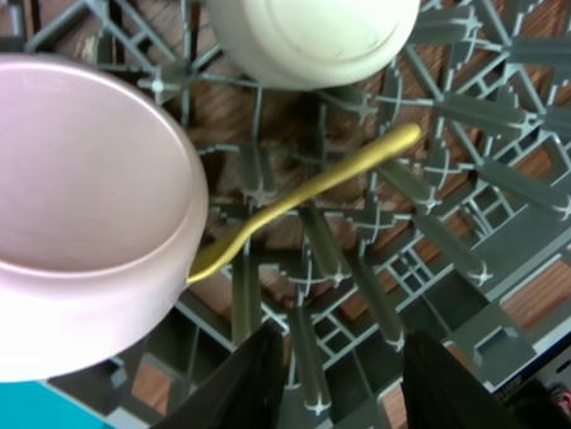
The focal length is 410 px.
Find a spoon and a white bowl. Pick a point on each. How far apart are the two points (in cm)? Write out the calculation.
Spoon: at (215, 256), depth ~ 23.0 cm
White bowl: at (74, 197), depth ~ 12.9 cm
Offset across the image ~ 3.5 cm
Depth offset = 23.0 - 12.9 = 10.1 cm
Total distance = sqrt(offset across the image**2 + depth offset**2) = sqrt(3.5**2 + 10.1**2) = 10.7 cm
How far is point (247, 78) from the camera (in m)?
0.219
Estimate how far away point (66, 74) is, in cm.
14.7
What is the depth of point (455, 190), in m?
0.278
